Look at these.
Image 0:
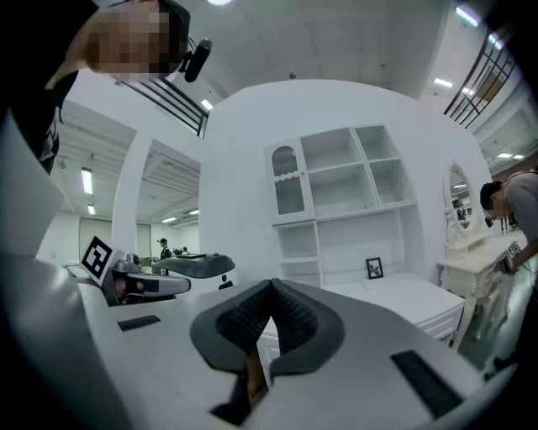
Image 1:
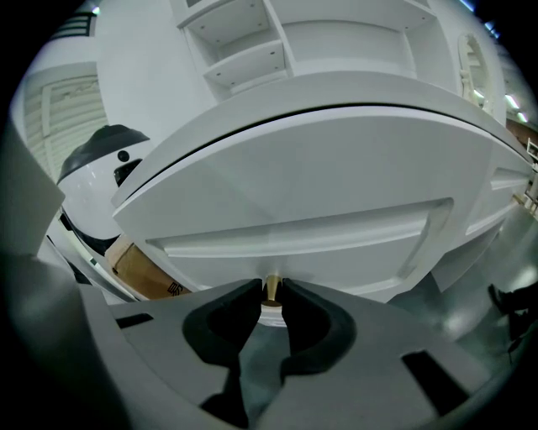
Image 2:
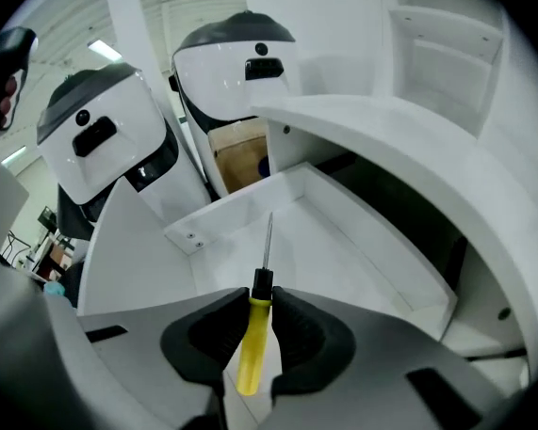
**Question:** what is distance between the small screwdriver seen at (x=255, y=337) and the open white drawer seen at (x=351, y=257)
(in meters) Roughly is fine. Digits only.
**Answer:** 0.2

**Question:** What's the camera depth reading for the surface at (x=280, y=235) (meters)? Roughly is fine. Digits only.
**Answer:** 0.3

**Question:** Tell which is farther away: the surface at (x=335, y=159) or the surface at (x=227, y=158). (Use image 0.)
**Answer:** surface at (x=227, y=158)

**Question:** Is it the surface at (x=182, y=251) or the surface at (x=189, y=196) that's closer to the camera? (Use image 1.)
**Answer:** surface at (x=189, y=196)

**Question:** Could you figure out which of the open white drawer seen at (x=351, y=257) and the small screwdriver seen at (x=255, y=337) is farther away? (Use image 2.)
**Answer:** open white drawer

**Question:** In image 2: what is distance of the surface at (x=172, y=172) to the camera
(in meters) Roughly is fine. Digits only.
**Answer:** 0.5

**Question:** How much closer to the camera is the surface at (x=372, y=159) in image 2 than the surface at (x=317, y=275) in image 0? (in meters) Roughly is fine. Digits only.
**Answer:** 0.9

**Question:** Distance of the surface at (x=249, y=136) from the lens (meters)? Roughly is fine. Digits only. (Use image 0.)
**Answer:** 1.5

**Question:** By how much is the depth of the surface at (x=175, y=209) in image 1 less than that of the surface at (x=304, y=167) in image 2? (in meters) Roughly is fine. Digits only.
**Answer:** 0.2

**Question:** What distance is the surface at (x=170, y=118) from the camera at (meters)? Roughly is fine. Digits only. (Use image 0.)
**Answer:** 1.2

